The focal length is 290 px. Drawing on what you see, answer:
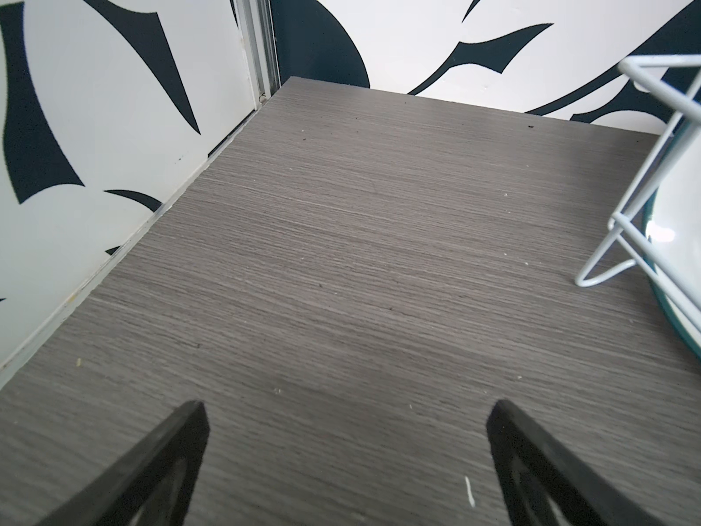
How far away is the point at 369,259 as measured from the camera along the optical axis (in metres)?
0.21

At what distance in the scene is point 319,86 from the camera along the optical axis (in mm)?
402

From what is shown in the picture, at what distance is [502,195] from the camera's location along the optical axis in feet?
0.87

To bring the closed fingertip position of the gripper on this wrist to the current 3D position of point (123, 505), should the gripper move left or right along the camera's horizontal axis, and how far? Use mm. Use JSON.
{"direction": "left", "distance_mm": 46}

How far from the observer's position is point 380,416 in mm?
151

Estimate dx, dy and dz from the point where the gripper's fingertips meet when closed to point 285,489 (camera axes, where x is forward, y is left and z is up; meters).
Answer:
(0.035, 0.026, -0.046)

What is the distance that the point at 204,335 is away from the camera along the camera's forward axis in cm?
17.4

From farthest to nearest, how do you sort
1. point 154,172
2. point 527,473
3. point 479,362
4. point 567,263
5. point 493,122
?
point 493,122 > point 154,172 > point 567,263 > point 479,362 > point 527,473

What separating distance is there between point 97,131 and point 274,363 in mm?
249

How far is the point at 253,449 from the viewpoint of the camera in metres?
0.14

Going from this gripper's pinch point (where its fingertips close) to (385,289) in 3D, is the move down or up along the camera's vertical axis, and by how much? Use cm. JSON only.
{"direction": "up", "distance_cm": 3.1}

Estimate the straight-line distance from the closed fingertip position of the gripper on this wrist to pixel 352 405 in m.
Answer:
0.06

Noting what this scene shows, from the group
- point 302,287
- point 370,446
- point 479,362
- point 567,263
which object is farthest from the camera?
point 567,263

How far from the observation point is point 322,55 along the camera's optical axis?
0.39 metres

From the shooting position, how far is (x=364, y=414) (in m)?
0.15

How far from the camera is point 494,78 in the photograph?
36.3 cm

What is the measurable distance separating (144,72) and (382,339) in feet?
1.04

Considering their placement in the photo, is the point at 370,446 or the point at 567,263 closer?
the point at 370,446

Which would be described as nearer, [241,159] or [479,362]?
[479,362]

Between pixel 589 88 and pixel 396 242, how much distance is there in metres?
0.33

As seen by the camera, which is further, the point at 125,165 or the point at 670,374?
the point at 125,165

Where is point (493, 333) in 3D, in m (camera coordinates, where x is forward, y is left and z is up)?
(0.182, -0.086, -0.040)

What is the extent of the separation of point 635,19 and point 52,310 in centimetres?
60.6

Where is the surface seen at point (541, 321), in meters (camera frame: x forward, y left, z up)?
(0.189, -0.119, -0.034)

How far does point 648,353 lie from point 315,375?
19.5 centimetres

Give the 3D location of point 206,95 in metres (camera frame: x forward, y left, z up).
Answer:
(0.340, 0.173, 0.188)

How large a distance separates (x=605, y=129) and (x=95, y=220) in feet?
1.81
